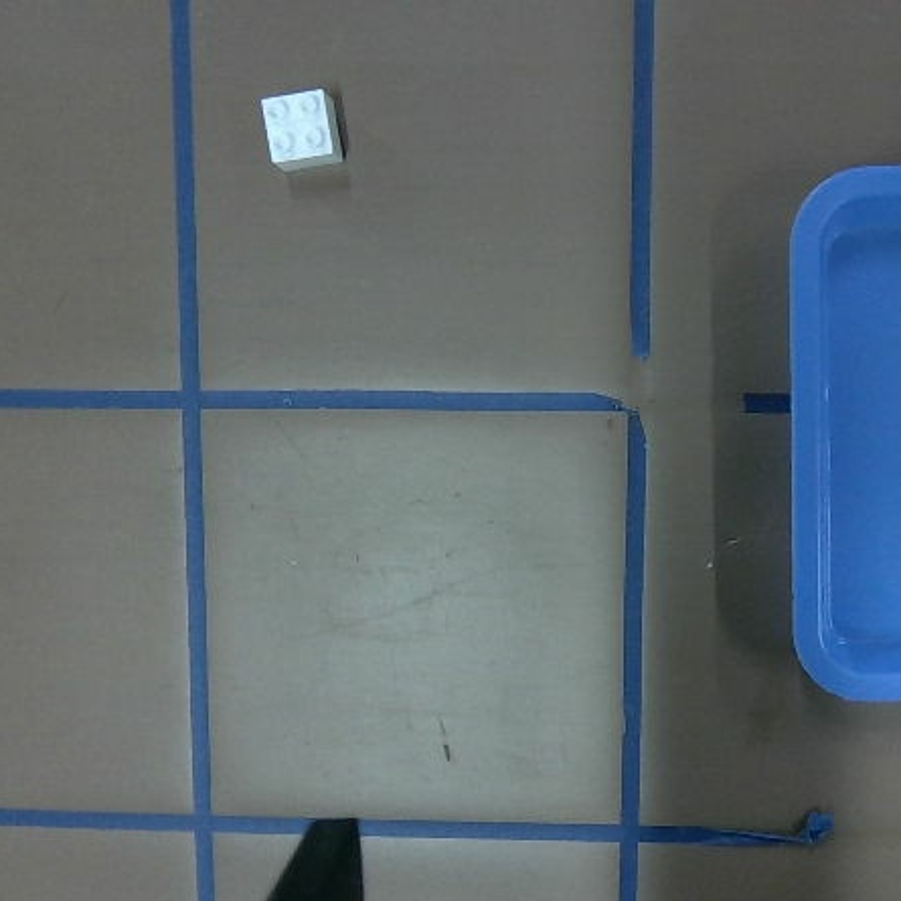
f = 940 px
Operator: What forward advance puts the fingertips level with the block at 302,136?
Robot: 34.4 cm
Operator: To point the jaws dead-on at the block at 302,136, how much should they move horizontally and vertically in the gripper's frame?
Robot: 15.6 cm left; 20.4 cm up
